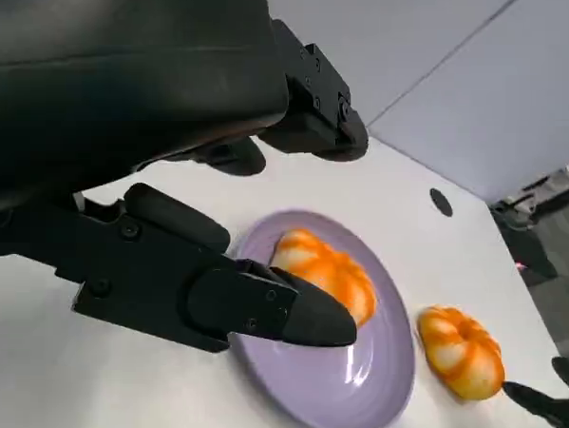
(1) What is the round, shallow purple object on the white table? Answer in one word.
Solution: Plate
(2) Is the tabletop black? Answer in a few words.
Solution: No, it is white
(3) nearer the camera? the surface at (508, 149) or the plate at pixel (312, 396)
Solution: Pretty sure it's the plate at pixel (312, 396).
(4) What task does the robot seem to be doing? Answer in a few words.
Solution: Putting bread on a plate
